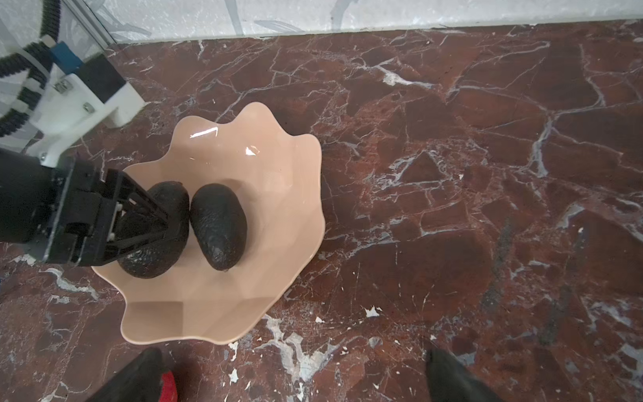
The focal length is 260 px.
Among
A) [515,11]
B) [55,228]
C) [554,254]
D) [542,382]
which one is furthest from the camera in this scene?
[515,11]

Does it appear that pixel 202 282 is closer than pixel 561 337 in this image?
No

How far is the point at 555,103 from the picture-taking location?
32.9 cm

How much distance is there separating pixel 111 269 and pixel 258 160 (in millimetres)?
190

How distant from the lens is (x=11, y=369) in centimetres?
26.9

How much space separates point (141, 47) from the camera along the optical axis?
1.836ft

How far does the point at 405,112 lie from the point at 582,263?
0.218 meters

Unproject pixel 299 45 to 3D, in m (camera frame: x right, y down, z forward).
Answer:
(-0.041, -0.247, 0.458)

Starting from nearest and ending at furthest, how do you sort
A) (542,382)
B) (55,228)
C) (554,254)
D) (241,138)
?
1. (55,228)
2. (542,382)
3. (554,254)
4. (241,138)

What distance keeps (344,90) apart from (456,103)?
143 millimetres

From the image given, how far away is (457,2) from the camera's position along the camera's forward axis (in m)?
0.425

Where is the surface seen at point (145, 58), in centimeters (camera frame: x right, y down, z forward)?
(-37.7, -28.6, 53.5)

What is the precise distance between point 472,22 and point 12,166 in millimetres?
539

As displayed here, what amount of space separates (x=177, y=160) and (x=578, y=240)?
41.8 centimetres

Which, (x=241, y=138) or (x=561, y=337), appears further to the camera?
(x=241, y=138)

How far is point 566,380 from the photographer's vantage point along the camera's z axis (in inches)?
8.53

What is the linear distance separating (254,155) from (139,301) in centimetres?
19.1

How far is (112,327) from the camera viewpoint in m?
0.277

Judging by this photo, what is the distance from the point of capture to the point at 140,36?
0.604 meters

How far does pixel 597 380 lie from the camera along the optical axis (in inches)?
8.47

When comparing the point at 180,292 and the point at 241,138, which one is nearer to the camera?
the point at 180,292

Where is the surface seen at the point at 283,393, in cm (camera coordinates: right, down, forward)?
(-3.5, 16.0, 23.1)

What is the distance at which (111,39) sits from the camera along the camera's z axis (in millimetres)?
622
